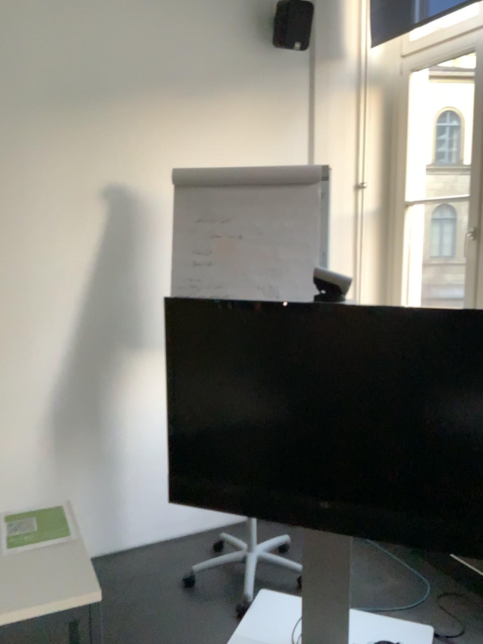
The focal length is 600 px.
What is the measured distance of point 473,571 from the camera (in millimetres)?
2703

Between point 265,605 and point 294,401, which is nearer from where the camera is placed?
point 294,401

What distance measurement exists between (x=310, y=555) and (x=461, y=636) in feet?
2.55

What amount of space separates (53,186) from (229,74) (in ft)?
3.56

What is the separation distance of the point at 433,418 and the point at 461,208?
226 centimetres

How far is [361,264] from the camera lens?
3.61 meters

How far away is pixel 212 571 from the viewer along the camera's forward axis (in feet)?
9.28

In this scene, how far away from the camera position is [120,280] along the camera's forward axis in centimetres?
298

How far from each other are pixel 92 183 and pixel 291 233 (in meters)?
0.98

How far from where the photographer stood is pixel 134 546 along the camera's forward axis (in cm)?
317

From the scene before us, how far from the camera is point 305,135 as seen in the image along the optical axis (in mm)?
3330

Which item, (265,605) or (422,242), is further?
(422,242)

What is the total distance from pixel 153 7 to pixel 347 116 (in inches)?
47.5

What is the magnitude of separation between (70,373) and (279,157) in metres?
1.59

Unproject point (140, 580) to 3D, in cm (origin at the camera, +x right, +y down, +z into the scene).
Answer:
(-48, 124, 288)

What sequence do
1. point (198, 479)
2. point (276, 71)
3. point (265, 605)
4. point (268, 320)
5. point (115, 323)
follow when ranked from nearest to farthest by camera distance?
point (268, 320) → point (198, 479) → point (265, 605) → point (115, 323) → point (276, 71)

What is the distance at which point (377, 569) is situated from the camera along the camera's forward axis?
9.49 feet

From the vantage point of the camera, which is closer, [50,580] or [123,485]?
[50,580]

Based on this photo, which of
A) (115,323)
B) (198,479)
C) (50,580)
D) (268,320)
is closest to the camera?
(50,580)

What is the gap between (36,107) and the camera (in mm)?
2707

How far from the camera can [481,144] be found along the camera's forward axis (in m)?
2.93

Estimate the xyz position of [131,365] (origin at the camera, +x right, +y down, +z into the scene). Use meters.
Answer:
(-0.56, 0.22, 3.05)

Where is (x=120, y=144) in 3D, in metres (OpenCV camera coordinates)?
(-0.58, -0.86, 2.90)
